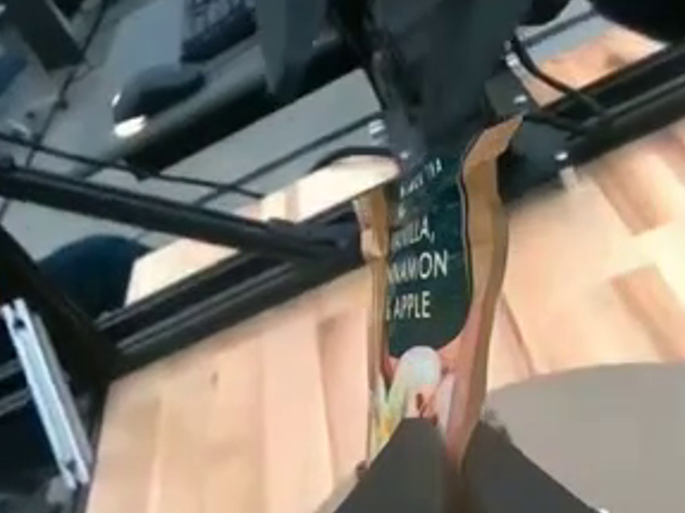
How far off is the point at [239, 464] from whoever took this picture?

51.7 cm

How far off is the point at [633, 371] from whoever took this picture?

42.6 cm

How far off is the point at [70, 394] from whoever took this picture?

65.8 cm

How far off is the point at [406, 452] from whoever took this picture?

9.0 cm

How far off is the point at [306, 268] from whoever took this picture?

62.8 cm

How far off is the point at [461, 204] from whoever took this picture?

12.7 cm

